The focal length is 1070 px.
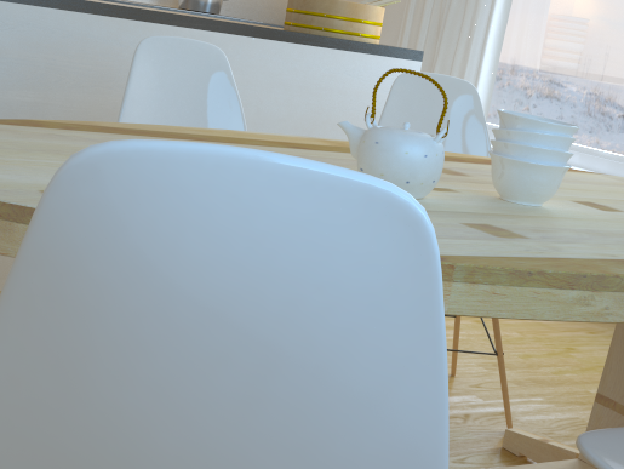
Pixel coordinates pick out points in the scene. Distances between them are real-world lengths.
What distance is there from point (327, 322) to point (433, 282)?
0.26 feet

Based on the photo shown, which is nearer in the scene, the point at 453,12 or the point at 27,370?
the point at 27,370

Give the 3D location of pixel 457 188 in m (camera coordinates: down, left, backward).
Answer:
(-0.09, -0.28, -2.05)

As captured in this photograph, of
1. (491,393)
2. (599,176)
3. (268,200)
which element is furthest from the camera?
(491,393)

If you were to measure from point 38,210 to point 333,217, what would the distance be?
0.66 feet

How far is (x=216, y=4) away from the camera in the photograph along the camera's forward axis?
5.90m

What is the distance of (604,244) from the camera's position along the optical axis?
168cm

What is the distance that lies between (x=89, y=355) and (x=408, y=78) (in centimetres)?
249

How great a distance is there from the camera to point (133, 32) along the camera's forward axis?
3.44 metres

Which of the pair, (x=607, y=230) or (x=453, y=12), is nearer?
(x=607, y=230)

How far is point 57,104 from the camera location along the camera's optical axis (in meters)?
3.36

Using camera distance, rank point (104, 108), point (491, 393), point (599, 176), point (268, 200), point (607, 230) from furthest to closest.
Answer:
point (104, 108) > point (491, 393) > point (599, 176) > point (607, 230) > point (268, 200)

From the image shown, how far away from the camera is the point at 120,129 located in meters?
2.11

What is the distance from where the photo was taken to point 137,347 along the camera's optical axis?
759 millimetres

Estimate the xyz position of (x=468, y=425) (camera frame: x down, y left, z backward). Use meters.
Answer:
(0.52, -0.42, -2.92)

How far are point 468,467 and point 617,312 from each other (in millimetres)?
1259

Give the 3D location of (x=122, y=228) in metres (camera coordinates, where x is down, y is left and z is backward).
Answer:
(0.00, 0.13, -0.72)

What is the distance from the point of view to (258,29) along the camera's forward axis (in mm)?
3685

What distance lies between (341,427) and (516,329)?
3334mm

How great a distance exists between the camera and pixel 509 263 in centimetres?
140

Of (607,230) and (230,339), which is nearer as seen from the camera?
(230,339)

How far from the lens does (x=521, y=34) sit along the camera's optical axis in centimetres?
524

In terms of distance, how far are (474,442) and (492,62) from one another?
9.14 ft
